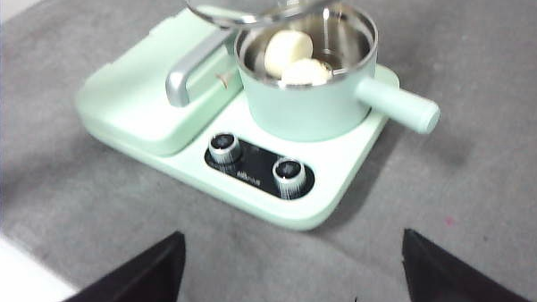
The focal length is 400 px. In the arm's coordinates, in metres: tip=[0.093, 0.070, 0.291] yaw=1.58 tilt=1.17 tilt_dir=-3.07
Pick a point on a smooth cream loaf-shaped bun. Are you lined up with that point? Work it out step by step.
Smooth cream loaf-shaped bun: at (290, 51)
Spot straight below the gripper: below the image
Error right in the image ≈ -0.022 m
Error up in the image ≈ 0.332 m
Image right, in the arm's axes = (cos(yaw), sin(yaw)) = (cos(1.58), sin(1.58)) = (-0.009, 1.000)
Image up, in the arm's axes = (-sin(yaw), cos(yaw)) = (-1.000, -0.009)
Move = error right × image right + error up × image up = -0.022 × (-0.009, 1.000) + 0.332 × (-1.000, -0.009) = (-0.332, -0.025) m
New position = tip + move = (0.093, 0.070) + (-0.332, -0.025) = (-0.239, 0.045) m
Length of the move = √((-0.332)² + (-0.025)²) = 0.333 m
Lined up (within 0.02 m)? 0.333 ≥ 0.02, so no
